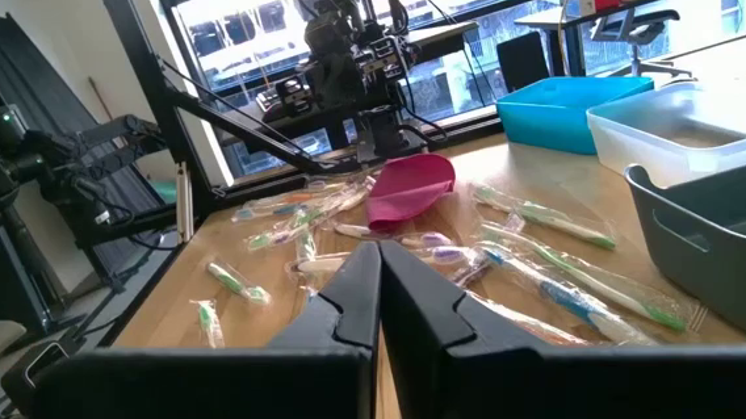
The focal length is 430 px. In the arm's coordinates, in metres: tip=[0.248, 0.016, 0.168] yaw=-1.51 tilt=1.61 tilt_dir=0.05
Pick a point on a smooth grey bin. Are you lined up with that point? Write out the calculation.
Smooth grey bin: pixel (716, 242)
Where the gripper would land if it went straight down: below the image
Offset right in the image ≈ 0.178 m
Offset up in the image ≈ 0.124 m
Image right, in the arm's axes = (cos(yaw), sin(yaw)) = (cos(-1.51), sin(-1.51)) = (0.061, -0.998)
Image up, in the arm's axes = (-sin(yaw), cos(yaw)) = (0.998, 0.061)
Move = offset right × image right + offset up × image up = 0.178 × (0.061, -0.998) + 0.124 × (0.998, 0.061) = (0.135, -0.170) m
Goal = tip + move = (0.248, 0.016) + (0.135, -0.170) = (0.383, -0.154) m
Distance to move = √(0.135² + (-0.170)²) = 0.217 m
Lined up (within 0.02 m)? 0.217 ≥ 0.02, so no
